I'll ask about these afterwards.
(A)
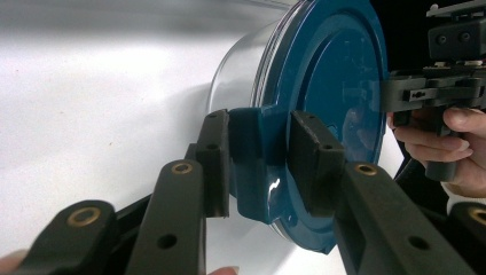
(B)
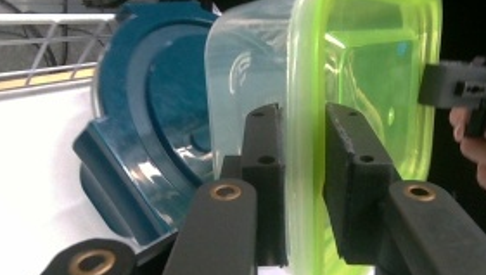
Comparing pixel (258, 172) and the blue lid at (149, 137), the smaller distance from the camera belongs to pixel (258, 172).
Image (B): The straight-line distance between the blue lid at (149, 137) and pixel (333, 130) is 9.3 cm.
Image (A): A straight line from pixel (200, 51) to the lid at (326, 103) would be 10.9 cm long.
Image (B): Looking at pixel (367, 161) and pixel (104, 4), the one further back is pixel (104, 4).
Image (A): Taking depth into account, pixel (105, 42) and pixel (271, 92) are 10.9 cm apart.
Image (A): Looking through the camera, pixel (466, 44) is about 22.2 cm away.
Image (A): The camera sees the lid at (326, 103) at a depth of 14.3 cm.
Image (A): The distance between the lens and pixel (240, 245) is 17.1 cm.
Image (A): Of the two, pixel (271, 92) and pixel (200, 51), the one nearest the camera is pixel (271, 92).
